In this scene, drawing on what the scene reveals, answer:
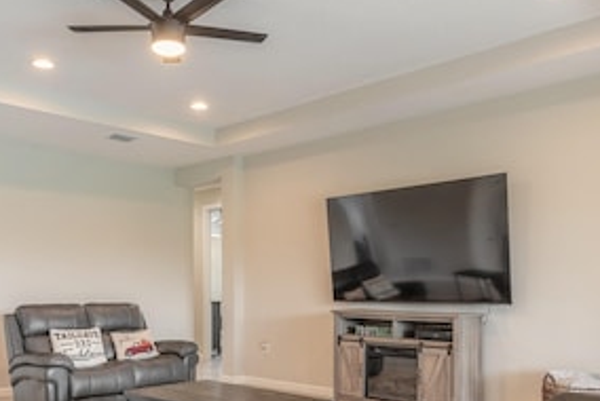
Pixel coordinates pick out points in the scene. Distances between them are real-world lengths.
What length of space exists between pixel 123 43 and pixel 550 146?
126 inches

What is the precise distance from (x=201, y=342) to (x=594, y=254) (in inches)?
230

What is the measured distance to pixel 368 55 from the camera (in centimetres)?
470

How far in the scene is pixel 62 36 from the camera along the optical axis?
4198 millimetres

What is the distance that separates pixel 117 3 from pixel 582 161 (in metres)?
3.39

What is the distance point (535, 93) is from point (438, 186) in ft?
3.24

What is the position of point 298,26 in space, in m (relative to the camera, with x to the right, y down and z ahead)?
(-0.02, -1.09, 4.15)

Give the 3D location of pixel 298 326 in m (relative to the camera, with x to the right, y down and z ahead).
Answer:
(-0.03, 1.34, 6.34)

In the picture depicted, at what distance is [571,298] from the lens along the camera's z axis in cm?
463

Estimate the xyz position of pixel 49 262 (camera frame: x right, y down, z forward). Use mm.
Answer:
(-2728, 689, 6490)

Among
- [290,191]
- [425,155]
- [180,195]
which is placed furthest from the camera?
[180,195]

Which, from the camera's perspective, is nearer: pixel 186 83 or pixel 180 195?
pixel 186 83

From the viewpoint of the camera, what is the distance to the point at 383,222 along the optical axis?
5.59 m

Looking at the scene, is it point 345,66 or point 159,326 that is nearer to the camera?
point 345,66

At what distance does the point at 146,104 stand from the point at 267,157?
5.19 feet

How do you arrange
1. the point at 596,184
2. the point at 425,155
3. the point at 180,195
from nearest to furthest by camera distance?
the point at 596,184 < the point at 425,155 < the point at 180,195

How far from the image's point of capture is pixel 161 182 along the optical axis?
767 cm

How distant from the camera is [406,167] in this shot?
5710 millimetres

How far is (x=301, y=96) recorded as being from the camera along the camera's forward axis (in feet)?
18.4

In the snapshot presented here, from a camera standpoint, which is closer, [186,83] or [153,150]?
[186,83]

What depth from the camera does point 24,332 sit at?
206 inches

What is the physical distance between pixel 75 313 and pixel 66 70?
2204mm

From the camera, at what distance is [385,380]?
5.17 meters
